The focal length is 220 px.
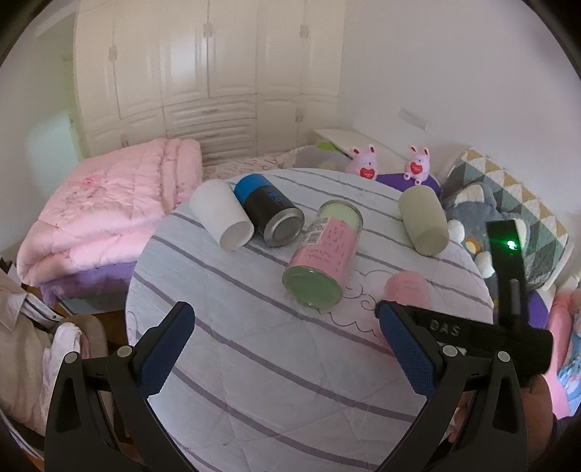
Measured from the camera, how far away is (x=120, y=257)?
641 millimetres

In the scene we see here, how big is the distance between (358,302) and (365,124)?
69.72 inches

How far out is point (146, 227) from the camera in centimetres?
66.6

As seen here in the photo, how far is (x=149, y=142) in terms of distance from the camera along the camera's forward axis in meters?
1.16

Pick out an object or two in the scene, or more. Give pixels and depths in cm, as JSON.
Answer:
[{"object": "striped cloth", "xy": [254, 363], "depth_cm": 19.1}, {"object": "white cup", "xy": [221, 217], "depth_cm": 27.6}, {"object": "wardrobe", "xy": [203, 73], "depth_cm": 133.3}, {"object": "pink quilt", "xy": [105, 214], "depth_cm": 60.0}, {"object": "beige cup", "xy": [422, 220], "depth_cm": 29.4}]

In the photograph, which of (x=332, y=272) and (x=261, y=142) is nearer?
(x=332, y=272)

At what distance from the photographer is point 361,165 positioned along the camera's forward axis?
2.271 ft

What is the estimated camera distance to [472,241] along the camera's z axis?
0.60 meters

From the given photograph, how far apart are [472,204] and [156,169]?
1373mm

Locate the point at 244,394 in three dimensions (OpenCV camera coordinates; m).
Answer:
(-0.038, 0.141, 0.166)

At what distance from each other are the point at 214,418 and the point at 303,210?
1.070 ft

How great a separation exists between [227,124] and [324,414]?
198.5 centimetres

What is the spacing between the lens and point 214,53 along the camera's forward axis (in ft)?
4.09

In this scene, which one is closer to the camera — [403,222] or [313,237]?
[313,237]

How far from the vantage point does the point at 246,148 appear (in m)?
1.89

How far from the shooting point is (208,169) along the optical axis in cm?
143.2

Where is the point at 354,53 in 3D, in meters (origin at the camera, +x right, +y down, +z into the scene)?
(0.593, -1.590, 1.358)

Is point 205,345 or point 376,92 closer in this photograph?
point 205,345
